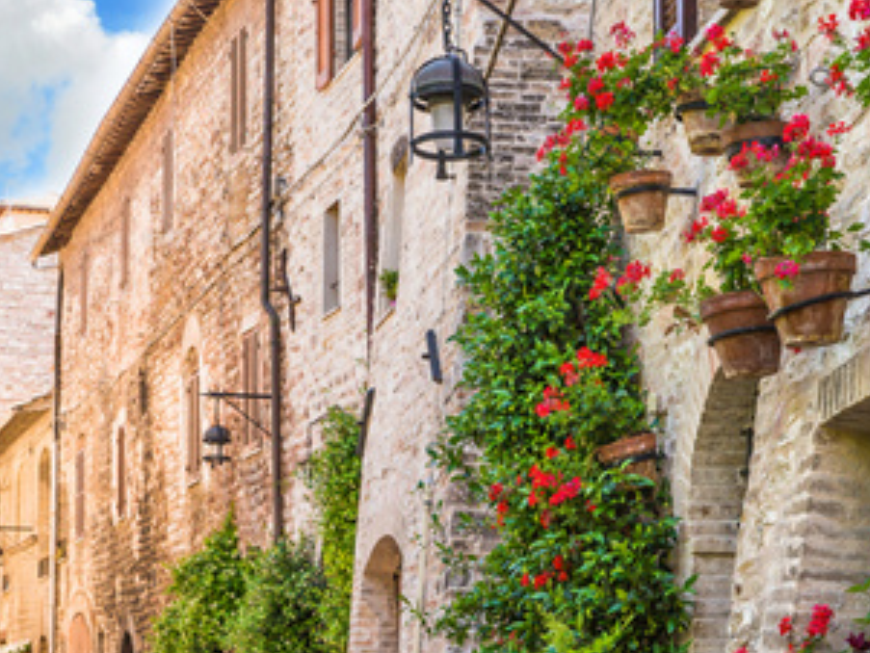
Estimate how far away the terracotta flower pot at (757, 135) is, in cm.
528.5
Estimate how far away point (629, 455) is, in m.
6.855
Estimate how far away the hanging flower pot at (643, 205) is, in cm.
644.9
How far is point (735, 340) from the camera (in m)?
5.182
